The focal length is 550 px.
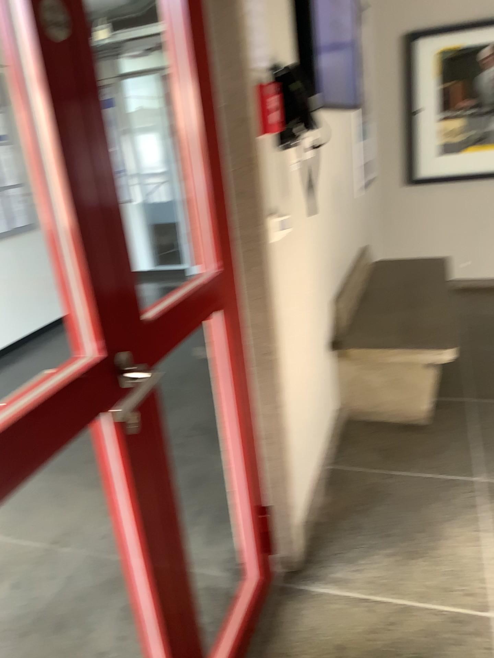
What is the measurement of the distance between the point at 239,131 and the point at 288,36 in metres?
0.71

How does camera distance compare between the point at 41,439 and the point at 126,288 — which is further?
the point at 126,288

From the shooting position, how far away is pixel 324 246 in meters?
2.60

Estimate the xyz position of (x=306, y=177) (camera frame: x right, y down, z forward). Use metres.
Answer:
(0.24, -0.63, 2.31)

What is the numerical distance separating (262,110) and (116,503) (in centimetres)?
122

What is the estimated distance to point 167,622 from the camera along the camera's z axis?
1.15 m

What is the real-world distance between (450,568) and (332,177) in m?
1.90

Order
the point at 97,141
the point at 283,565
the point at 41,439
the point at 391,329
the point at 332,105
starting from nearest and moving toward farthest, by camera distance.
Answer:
1. the point at 41,439
2. the point at 97,141
3. the point at 283,565
4. the point at 391,329
5. the point at 332,105

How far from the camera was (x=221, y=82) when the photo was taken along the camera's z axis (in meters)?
1.38

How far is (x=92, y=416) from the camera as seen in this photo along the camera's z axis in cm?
91

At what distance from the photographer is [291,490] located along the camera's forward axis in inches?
73.3

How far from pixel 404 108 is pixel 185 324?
12.3ft

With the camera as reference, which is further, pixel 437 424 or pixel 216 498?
pixel 437 424

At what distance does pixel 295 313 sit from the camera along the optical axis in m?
2.13

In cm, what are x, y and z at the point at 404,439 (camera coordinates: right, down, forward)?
(74, 53, 259)

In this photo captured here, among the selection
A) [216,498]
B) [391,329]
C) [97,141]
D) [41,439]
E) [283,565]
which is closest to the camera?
[41,439]

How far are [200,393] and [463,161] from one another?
2.82 metres

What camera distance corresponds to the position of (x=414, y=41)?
4.13 m

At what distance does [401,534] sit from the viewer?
201 centimetres

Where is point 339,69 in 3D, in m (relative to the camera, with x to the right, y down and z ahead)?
(0.73, -2.04, 4.35)

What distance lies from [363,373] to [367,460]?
1.42ft

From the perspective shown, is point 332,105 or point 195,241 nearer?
point 195,241

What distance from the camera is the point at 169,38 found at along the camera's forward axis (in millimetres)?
1294
